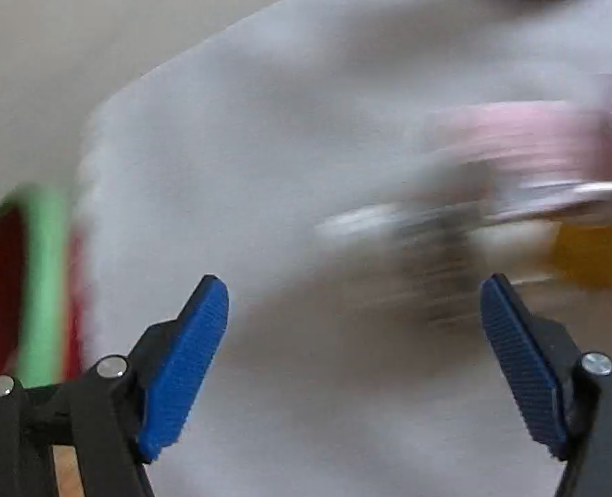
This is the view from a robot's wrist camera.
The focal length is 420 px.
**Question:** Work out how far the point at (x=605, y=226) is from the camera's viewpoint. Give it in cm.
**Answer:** 12.6 cm.

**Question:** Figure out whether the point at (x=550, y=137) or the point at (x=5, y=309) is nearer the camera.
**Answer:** The point at (x=550, y=137).

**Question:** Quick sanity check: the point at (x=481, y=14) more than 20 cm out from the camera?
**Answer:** Yes.

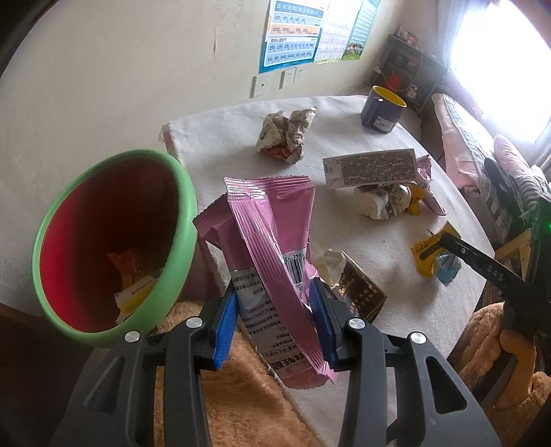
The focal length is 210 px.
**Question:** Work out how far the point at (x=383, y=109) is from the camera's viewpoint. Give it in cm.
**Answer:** 33.7 cm.

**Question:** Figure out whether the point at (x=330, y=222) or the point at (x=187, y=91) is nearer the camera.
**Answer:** The point at (x=330, y=222).

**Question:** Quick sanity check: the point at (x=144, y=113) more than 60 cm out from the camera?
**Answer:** No.

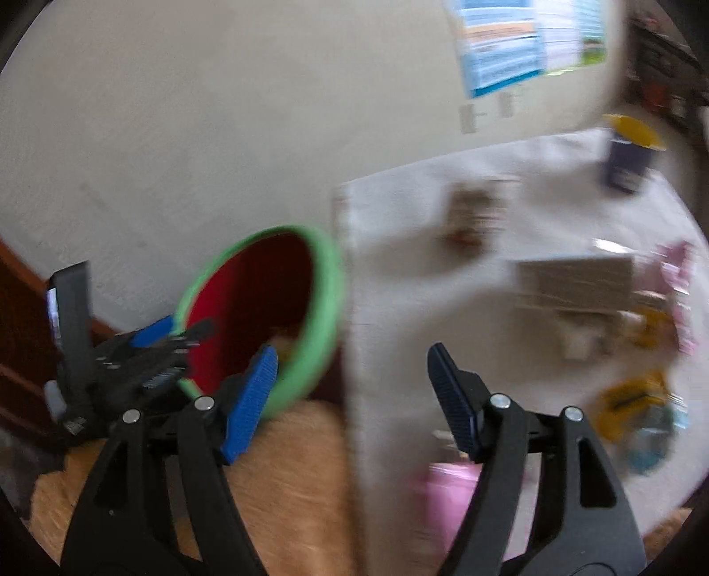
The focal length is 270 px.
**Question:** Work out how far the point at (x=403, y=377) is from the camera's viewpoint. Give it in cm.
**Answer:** 21.8 cm.

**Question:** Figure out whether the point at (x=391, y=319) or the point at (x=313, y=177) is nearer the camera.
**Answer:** The point at (x=391, y=319).

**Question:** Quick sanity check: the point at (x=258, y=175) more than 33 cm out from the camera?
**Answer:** Yes.

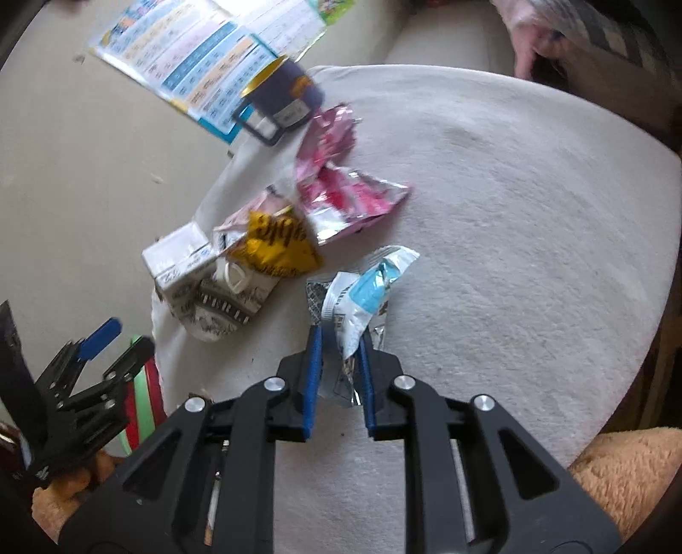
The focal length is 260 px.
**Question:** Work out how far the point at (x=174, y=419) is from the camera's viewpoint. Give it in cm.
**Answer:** 5.5 cm.

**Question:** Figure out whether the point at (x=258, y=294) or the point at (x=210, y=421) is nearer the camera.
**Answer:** The point at (x=210, y=421).

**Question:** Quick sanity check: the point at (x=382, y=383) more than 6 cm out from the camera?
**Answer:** Yes.

